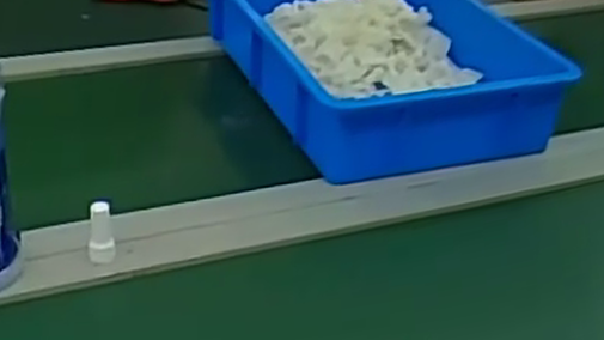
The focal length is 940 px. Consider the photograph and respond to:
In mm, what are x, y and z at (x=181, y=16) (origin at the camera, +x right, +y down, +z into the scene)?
(-161, -205, 1250)

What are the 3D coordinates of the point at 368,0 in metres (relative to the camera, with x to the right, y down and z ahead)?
(0.080, -0.203, 1.121)

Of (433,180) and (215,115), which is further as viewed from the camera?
(215,115)

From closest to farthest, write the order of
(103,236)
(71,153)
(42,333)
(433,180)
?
(42,333) < (103,236) < (433,180) < (71,153)

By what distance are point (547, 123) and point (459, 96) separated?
0.377 ft

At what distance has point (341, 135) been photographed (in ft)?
2.80

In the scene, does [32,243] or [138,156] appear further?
[138,156]

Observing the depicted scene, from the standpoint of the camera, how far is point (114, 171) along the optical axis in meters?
1.02

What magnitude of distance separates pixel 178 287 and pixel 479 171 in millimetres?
339

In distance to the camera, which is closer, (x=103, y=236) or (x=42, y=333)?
(x=42, y=333)

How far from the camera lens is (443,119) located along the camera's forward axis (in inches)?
34.51

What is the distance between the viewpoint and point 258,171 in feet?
3.40

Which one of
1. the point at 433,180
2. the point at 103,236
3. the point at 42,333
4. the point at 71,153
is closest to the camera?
the point at 42,333

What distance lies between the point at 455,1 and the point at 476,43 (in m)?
0.06

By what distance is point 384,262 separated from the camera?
0.81m

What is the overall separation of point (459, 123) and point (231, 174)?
27.5 centimetres

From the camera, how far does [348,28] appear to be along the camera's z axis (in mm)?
1071

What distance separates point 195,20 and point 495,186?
0.51m

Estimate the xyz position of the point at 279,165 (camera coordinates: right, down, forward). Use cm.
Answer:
(-2.5, -0.5, 104.0)

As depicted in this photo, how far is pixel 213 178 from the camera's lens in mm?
1032

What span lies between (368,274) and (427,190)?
0.415 feet

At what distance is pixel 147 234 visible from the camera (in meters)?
0.79

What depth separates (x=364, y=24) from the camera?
107.7 cm
